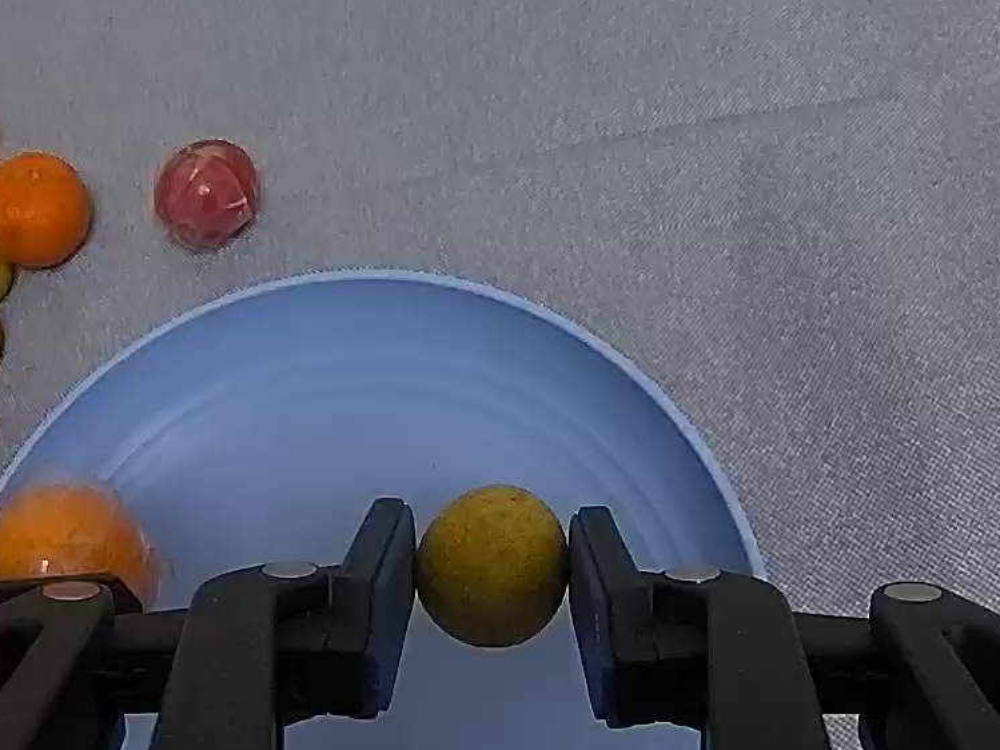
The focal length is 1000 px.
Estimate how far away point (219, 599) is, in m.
0.092
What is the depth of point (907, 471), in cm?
21.3
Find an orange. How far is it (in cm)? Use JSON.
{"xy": [64, 535], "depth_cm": 18.0}
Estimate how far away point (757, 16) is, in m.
0.295
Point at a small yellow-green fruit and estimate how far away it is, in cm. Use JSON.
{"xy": [494, 565], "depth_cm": 13.1}
